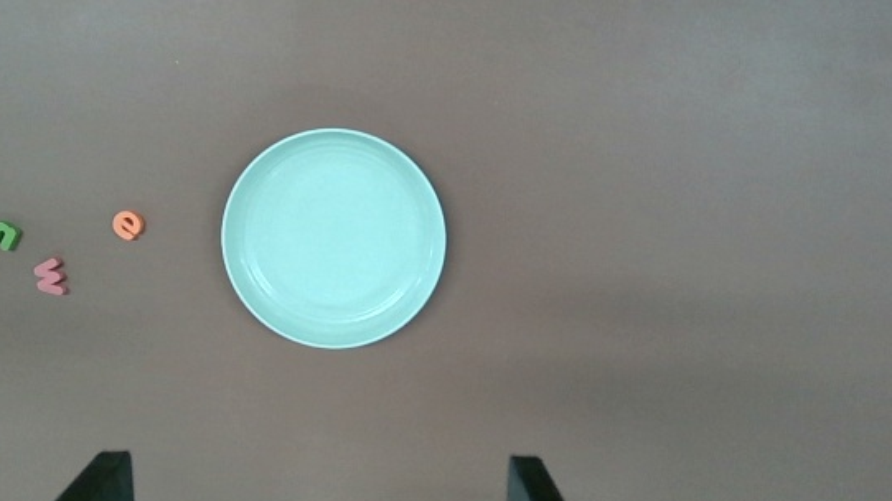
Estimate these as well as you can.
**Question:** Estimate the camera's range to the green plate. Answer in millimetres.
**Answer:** Approximately 585 mm.

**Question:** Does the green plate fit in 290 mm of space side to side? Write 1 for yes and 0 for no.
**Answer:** 1

